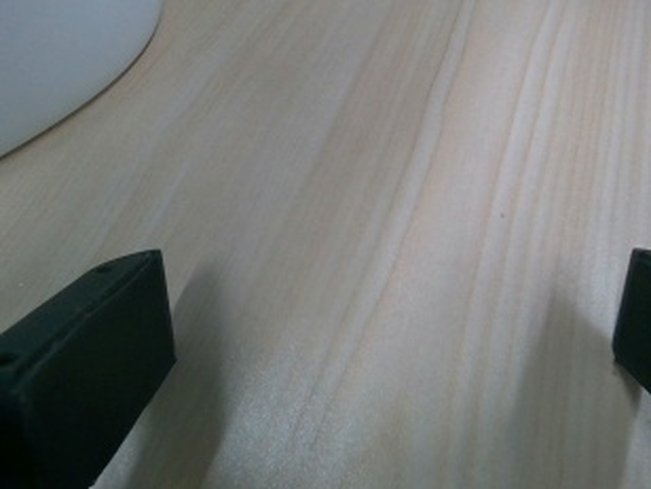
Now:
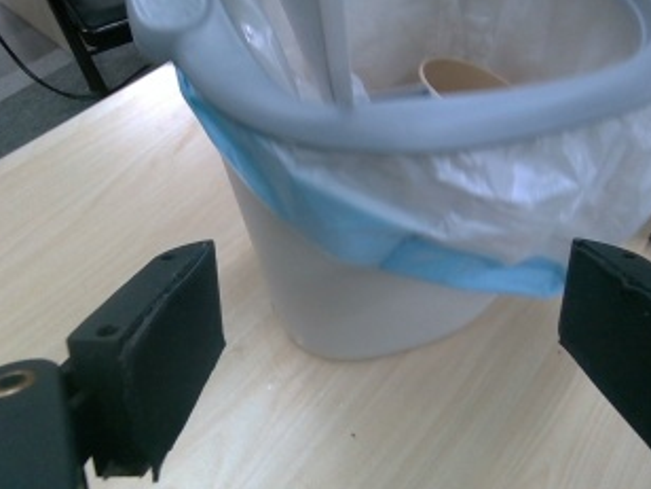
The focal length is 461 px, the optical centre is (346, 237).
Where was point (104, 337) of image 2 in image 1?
on the gripper
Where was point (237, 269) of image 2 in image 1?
out of view
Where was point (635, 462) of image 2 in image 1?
hidden
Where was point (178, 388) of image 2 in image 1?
on the gripper
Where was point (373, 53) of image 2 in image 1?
out of view
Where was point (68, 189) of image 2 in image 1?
out of view
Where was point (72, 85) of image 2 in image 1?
out of view
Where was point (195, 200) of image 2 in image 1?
out of view
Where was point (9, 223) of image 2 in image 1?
out of view
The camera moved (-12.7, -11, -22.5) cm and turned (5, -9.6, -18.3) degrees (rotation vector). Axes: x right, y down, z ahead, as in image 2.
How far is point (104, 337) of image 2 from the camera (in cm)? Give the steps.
Match in image 1: it moves with the camera, so can't triangulate
Depth ≈ 6.3 cm
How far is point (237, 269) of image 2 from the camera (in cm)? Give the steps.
Match in image 1: out of view, so can't triangulate
Depth ≈ 38.4 cm
